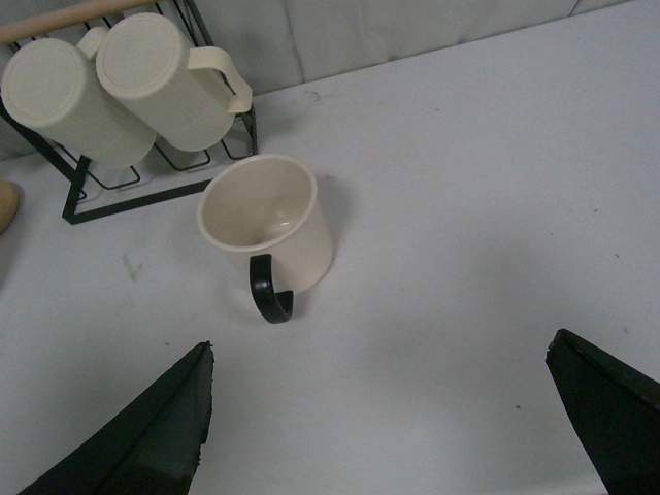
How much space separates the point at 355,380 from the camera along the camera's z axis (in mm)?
309

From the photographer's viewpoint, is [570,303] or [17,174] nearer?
[570,303]

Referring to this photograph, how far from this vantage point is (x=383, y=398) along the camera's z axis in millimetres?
298

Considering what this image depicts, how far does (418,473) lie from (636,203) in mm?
288

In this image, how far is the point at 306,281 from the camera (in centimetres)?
34.5

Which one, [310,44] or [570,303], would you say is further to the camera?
[310,44]

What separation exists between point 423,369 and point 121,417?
10.24 inches

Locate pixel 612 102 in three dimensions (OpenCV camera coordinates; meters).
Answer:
(0.288, -0.154, 0.416)

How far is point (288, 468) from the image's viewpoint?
28.5cm

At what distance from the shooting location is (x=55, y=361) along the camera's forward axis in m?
0.37

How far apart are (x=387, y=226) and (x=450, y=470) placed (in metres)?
0.20

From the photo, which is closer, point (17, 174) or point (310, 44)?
point (310, 44)

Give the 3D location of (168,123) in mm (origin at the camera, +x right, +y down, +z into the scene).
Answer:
(-139, -111, 350)

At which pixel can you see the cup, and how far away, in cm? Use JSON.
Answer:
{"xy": [269, 221], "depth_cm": 40.0}

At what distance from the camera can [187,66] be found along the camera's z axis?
317mm

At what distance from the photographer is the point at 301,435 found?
0.29 m

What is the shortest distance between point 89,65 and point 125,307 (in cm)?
21.0

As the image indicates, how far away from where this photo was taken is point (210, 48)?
31.9 cm
